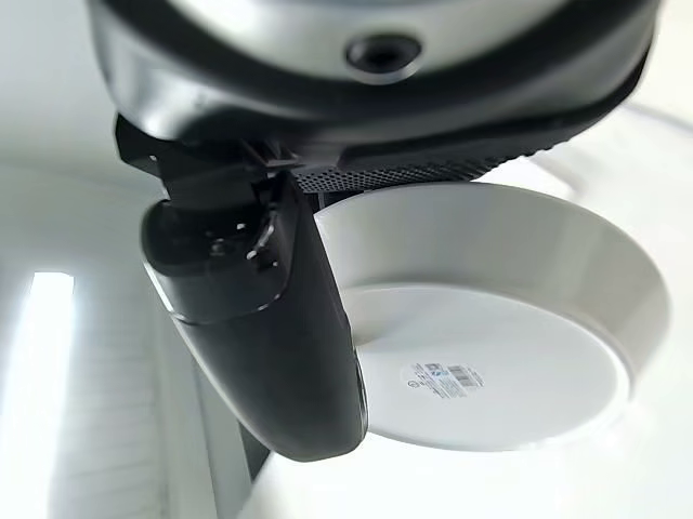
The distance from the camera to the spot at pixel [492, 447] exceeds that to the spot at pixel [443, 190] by 0.086 meters.
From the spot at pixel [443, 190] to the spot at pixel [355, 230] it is 0.033 meters.
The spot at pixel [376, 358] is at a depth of 0.167 meters.
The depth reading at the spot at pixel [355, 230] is 0.120 meters.
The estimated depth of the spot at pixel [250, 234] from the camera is 0.059 meters.
